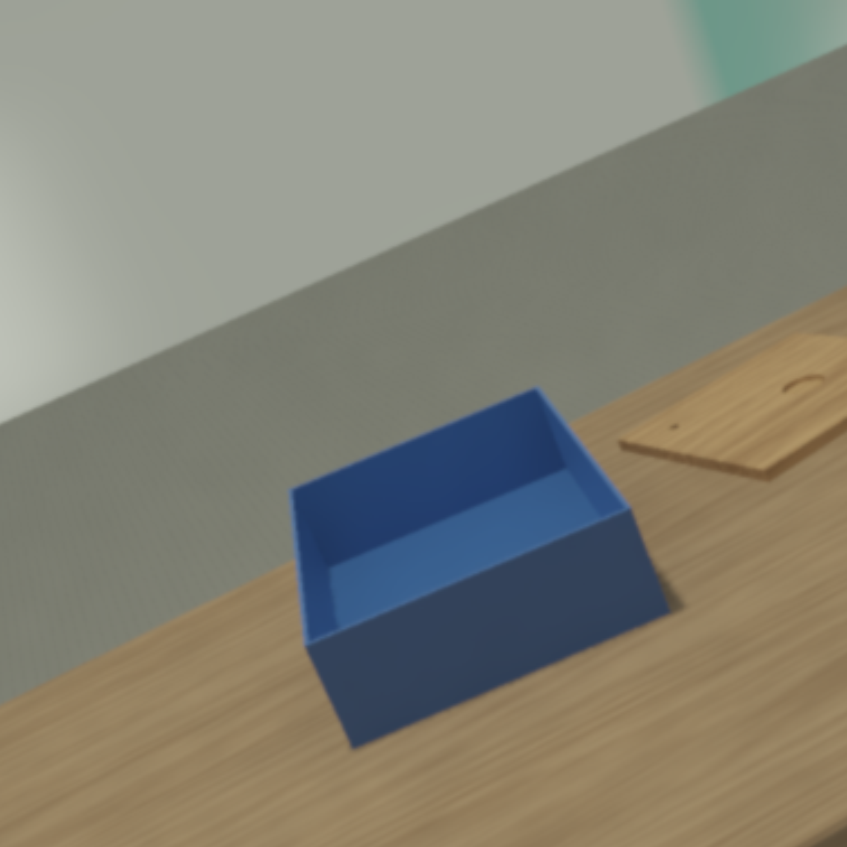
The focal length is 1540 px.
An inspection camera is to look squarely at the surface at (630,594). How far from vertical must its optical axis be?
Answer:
90°
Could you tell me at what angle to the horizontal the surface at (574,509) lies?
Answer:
1°
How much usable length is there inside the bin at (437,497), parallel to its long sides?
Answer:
24.3 cm
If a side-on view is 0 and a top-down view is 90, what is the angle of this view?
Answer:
17°
